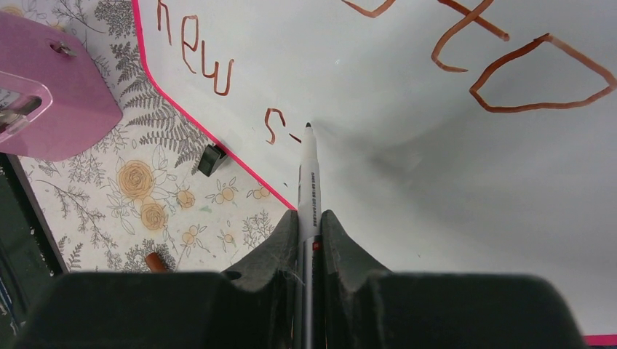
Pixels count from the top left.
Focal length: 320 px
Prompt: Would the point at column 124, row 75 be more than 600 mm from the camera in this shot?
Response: No.

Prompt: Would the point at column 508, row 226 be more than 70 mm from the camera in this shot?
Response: Yes.

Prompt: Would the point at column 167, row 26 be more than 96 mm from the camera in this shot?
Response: Yes.

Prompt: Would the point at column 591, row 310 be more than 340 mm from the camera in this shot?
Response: No.

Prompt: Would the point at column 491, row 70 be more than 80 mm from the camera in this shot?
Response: Yes.

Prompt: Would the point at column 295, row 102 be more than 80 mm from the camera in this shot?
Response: Yes.

